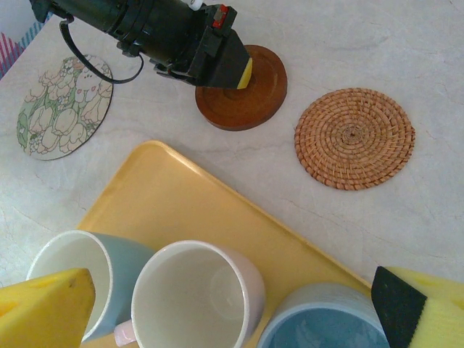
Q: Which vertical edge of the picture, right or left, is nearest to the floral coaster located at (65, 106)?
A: Left
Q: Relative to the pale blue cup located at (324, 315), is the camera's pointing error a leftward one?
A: Yes
